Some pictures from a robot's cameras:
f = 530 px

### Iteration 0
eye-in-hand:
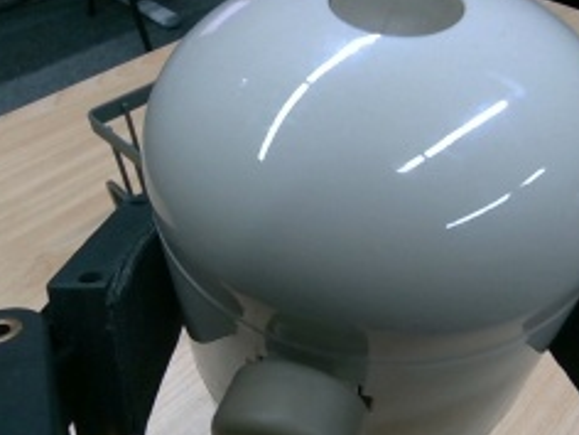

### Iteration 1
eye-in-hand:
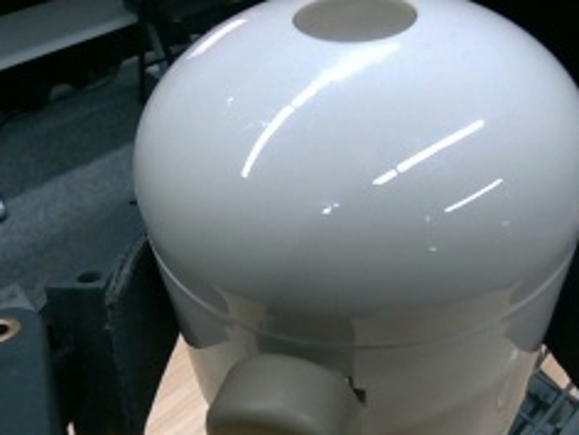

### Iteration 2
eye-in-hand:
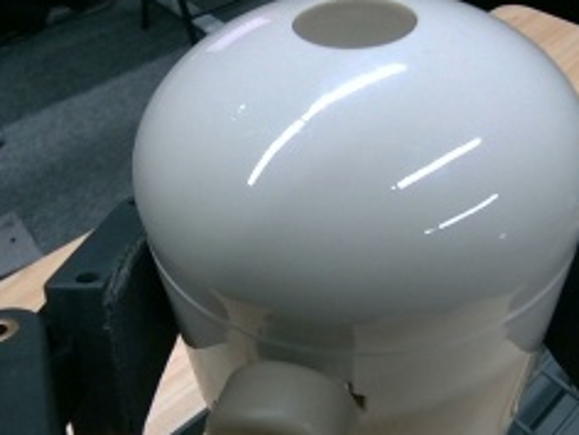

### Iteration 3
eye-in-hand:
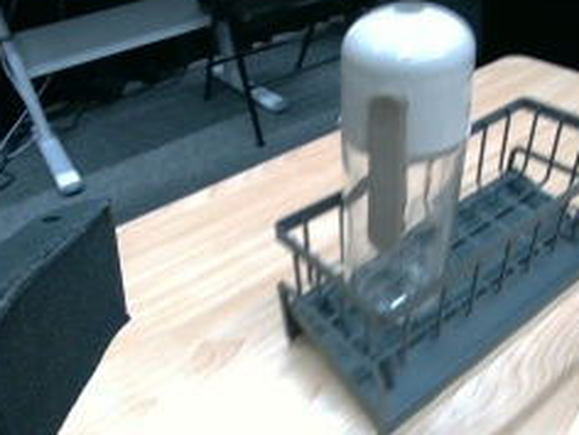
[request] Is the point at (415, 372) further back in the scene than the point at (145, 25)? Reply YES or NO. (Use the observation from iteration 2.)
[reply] NO
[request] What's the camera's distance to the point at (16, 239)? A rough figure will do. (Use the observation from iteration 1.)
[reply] Depth: 1475 mm.
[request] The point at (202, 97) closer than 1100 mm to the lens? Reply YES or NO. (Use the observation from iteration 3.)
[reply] NO
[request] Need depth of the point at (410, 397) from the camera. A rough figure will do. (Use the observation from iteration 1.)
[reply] Estimated at 69 mm.
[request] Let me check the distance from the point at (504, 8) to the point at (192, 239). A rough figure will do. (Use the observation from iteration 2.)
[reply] Approximately 567 mm.
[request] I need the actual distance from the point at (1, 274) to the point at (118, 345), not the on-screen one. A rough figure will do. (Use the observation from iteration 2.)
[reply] I'd say 1259 mm.
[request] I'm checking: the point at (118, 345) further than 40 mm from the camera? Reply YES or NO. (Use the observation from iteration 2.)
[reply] YES
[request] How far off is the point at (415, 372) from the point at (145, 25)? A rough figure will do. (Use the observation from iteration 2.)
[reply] ~1980 mm
